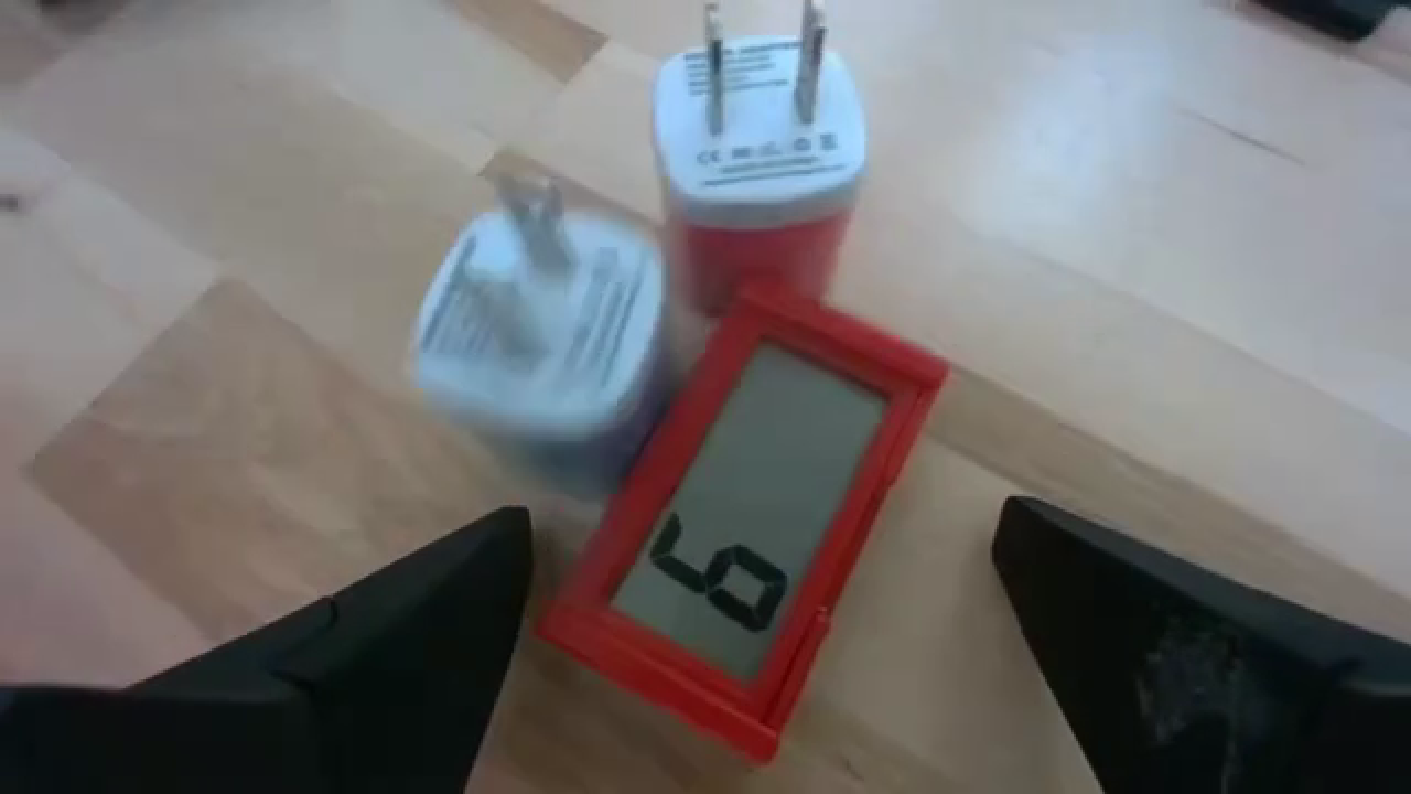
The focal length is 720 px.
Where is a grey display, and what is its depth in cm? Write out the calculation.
Location: (717, 572)
Opposite edges: (681, 643), (824, 369)
Size in the image = sqrt((824 - 681)^2 + (643 - 369)^2) = 309 px
Actual size: about 4.4 cm
Depth = focal length * actual size / size in the image = 720 * 4.4 / 309 = 10.3 cm
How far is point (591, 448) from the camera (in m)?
0.093
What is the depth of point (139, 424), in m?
0.126
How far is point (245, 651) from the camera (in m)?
0.062
